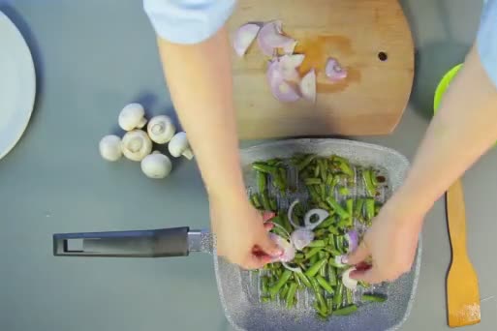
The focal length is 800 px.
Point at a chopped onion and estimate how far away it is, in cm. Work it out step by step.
Position in the image: (280, 84)
Endpoints: (268, 65), (291, 102)
Size in pixels = sqrt((291 - 268)^2 + (102 - 65)^2) = 44 px
Real size: about 5.8 cm
Distance = focal length * real size / size in pixels = 800 * 5.8 / 44 = 105.5 cm
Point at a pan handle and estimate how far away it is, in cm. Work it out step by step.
Position in the image: (129, 243)
Endpoints: (53, 245), (204, 241)
Size in pixels = sqrt((204 - 53)^2 + (245 - 241)^2) = 151 px
Real size: about 18.2 cm
Distance = focal length * real size / size in pixels = 800 * 18.2 / 151 = 96.4 cm
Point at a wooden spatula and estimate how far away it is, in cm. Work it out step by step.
Position in the image: (459, 265)
Endpoints: (455, 182), (463, 325)
Size in pixels = sqrt((463 - 455)^2 + (325 - 182)^2) = 143 px
Real size: about 19.4 cm
Distance = focal length * real size / size in pixels = 800 * 19.4 / 143 = 108.5 cm
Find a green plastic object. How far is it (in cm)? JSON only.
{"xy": [445, 87], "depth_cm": 107.6}
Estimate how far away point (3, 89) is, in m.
1.126
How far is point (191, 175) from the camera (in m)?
1.118
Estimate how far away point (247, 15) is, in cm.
110.5
